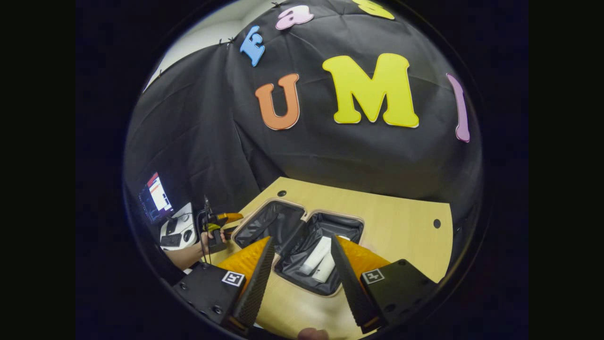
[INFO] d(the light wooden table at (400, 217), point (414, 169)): 22.3 centimetres
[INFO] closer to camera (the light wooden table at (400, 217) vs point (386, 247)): point (386, 247)
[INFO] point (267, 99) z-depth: 72.6 centimetres
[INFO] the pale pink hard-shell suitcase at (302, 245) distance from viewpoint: 49.9 centimetres
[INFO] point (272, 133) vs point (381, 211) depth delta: 30.7 centimetres
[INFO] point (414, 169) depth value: 48.0 centimetres
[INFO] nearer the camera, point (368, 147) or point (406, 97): point (406, 97)
